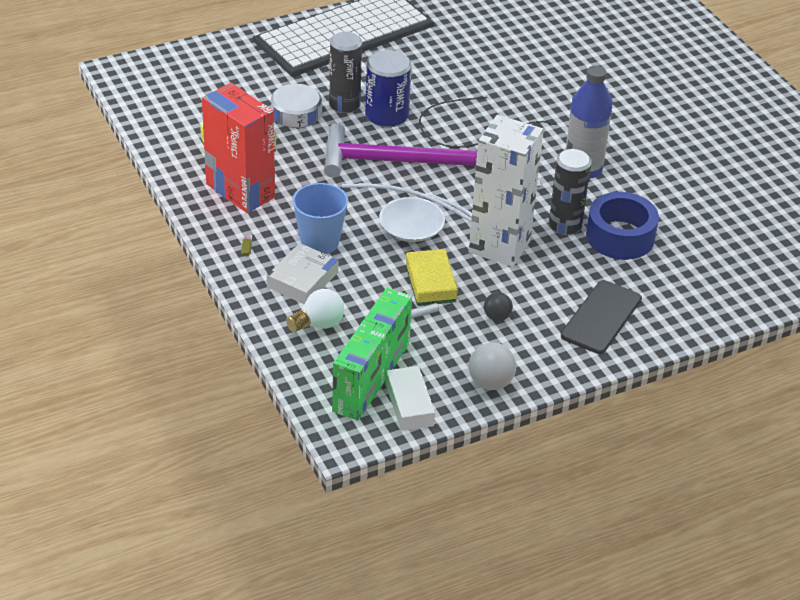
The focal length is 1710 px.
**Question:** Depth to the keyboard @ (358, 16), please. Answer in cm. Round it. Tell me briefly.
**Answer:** Somewhere near 306 centimeters.

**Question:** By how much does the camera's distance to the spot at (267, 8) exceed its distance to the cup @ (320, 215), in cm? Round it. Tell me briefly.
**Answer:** 169 centimeters.

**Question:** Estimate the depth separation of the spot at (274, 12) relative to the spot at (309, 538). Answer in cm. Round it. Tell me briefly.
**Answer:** 125 centimeters.

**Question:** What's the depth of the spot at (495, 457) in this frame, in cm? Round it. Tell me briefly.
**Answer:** The spot at (495, 457) sits about 322 centimeters away.

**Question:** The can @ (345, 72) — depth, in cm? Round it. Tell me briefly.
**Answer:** About 281 centimeters from the camera.

